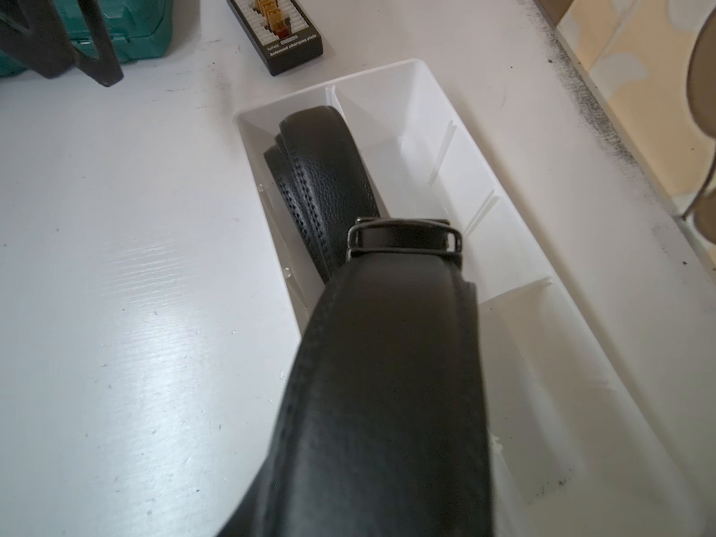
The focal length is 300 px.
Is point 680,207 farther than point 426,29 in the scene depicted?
No

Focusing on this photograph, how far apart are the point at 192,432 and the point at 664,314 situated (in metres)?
0.402

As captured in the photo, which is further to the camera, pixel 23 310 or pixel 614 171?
pixel 614 171

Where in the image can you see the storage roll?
(532, 354)

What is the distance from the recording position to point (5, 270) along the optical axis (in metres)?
0.251

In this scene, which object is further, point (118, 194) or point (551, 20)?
point (551, 20)

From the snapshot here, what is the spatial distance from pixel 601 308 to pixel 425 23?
36.0cm

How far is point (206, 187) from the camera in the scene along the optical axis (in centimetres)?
28.9

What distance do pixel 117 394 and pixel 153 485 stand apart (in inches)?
2.73

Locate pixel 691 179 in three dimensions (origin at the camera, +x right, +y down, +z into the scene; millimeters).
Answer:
(314, -78, 296)

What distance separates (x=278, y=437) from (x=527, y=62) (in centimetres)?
45.7

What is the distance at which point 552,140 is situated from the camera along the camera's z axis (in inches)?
12.90

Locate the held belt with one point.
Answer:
(389, 372)

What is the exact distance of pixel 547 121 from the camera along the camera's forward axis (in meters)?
0.336

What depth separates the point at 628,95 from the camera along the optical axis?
333 millimetres

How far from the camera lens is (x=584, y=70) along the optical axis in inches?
14.23

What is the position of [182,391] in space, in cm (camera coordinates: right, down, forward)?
(-13.7, 9.0, 23.0)

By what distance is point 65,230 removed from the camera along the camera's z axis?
266 mm

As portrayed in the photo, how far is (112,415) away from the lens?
222 millimetres
